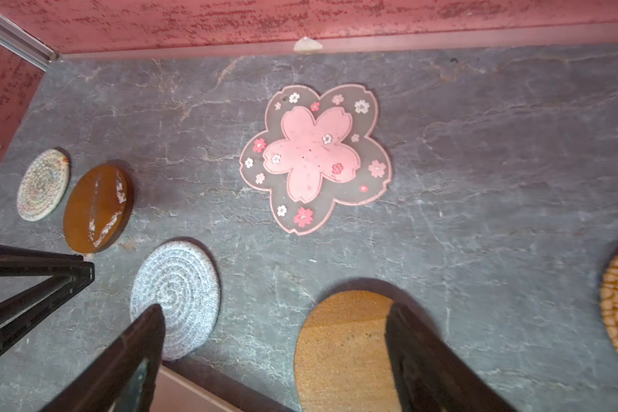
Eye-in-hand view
the pink flower coaster at (315,159) L-R distance from jaws: 4 centimetres to the right
jaw tip to the brown disc at (97,212) distance: 34 centimetres
the pink flower coaster at (315,159) depth: 28 centimetres
